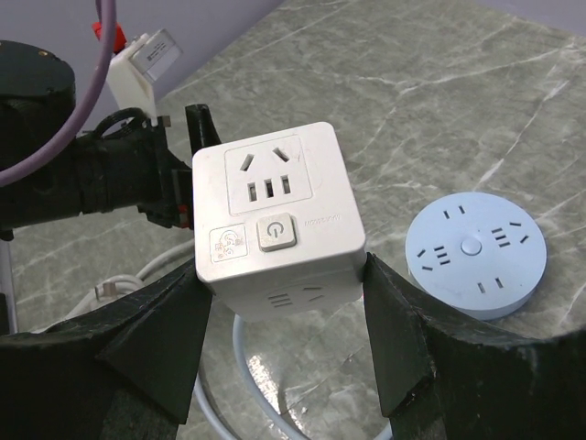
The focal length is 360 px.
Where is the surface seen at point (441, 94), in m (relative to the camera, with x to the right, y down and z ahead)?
(0.157, -0.136, 0.397)

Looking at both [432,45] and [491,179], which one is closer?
[491,179]

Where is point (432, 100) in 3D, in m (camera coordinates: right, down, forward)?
(0.147, -0.130, 0.397)

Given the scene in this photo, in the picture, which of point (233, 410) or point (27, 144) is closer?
point (27, 144)

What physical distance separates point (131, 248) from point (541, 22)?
547 millimetres

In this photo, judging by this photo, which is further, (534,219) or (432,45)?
(432,45)

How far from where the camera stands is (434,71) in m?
0.417

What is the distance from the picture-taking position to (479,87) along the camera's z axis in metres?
0.385

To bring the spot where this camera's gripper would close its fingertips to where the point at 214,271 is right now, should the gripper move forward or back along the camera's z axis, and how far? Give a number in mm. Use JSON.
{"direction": "back", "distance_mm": 29}

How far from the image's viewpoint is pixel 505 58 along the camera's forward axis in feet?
1.282

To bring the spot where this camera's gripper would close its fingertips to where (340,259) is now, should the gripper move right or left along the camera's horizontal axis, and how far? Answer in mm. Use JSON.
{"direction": "right", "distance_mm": 19}

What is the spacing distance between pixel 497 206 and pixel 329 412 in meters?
0.212

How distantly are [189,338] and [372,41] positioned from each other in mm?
475

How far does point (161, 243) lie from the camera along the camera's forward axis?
17.11 inches

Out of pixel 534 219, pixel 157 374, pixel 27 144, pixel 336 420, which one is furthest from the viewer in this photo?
pixel 534 219

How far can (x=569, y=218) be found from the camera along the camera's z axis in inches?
11.47

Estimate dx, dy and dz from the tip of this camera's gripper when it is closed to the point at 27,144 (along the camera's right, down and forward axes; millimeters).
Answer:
(-150, -60, 54)

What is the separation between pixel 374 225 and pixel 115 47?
26.5cm

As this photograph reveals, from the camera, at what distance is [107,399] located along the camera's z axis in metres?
0.070

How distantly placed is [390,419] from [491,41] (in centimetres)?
44.8

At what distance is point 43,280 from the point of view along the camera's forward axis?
1.565 ft

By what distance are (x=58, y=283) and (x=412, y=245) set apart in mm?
445

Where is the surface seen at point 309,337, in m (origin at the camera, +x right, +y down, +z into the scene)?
(0.009, 0.106, 0.318)

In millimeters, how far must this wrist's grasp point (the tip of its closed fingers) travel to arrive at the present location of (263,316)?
28

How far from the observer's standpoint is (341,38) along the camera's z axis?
507 millimetres

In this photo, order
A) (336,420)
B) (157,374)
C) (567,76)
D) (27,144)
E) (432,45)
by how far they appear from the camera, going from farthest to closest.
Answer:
(432,45), (567,76), (336,420), (27,144), (157,374)

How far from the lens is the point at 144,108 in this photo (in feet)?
0.932
